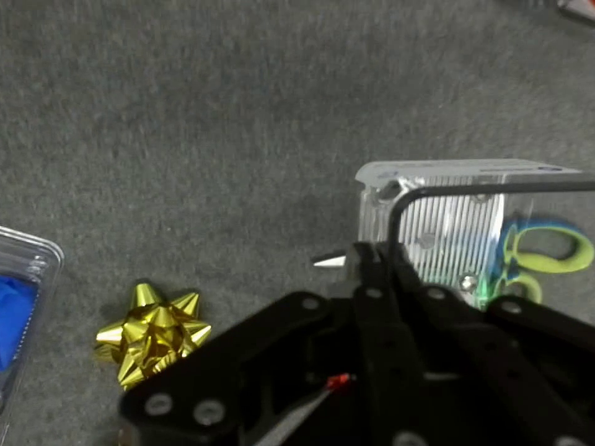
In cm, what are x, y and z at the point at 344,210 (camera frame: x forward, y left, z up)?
(28.2, -2.9, 0.8)

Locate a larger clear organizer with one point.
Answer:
[36,241]

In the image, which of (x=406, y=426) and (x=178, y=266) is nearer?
(x=406, y=426)

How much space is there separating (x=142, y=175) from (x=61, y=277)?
77mm

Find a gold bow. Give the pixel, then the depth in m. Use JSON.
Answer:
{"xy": [154, 338], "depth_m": 0.267}

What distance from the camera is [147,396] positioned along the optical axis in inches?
3.40

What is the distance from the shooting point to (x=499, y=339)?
0.099m

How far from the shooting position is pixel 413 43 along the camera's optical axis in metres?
0.250

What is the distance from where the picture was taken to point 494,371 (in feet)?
0.290

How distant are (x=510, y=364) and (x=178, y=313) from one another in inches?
8.60

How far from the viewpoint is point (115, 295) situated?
27.1 cm

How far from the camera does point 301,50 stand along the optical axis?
9.44 inches

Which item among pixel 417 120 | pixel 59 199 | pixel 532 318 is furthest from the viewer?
pixel 417 120

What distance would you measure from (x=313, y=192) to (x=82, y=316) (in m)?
0.156

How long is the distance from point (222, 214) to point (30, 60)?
12.0 centimetres

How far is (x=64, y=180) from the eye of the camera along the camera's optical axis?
0.241 meters

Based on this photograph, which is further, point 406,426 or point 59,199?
point 59,199

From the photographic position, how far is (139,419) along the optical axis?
80mm

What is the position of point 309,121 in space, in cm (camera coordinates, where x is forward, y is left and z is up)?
(25.6, -0.7, 5.7)
